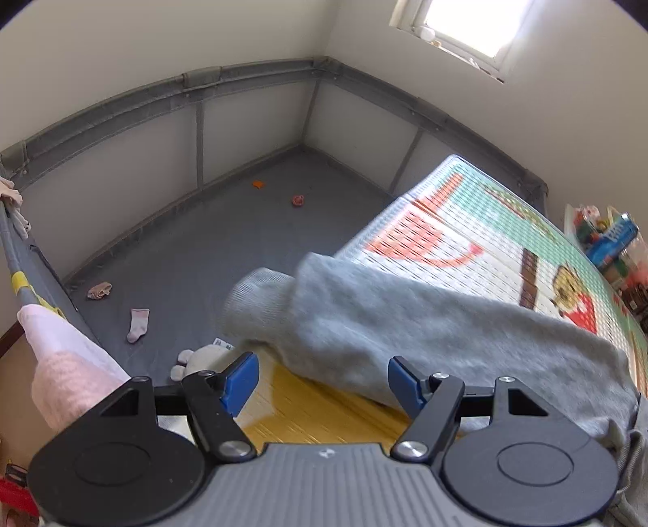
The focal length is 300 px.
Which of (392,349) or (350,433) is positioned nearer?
(350,433)

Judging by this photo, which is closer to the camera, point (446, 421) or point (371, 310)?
point (446, 421)

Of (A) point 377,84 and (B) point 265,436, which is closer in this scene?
(B) point 265,436

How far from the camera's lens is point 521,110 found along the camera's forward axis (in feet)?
3.19

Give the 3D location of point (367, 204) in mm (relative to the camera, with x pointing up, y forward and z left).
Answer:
(398, 1462, -208)

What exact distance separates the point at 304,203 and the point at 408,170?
1.847 ft

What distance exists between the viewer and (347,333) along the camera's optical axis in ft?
0.74

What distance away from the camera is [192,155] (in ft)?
3.33

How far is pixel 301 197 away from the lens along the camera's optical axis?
4.476ft

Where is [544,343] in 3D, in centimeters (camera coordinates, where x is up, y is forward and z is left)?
(-7.0, 28.8, -26.2)

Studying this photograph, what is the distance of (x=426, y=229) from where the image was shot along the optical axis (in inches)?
14.78

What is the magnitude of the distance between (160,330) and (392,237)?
813mm

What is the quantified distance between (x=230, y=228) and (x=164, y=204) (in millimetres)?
295

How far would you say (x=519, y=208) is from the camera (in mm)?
526

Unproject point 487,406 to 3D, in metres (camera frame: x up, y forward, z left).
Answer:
(-0.042, 0.089, -0.057)

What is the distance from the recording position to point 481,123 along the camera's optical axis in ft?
3.65

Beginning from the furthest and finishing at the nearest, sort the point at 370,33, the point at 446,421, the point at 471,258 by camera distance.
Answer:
1. the point at 370,33
2. the point at 471,258
3. the point at 446,421

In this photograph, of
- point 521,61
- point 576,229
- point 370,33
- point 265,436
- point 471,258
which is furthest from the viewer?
point 370,33

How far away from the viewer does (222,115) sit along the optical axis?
101.3cm

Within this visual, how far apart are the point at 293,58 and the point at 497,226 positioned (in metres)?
1.27

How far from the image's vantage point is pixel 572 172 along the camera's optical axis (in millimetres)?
951

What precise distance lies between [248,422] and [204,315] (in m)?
0.81

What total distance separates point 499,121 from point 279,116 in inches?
41.18
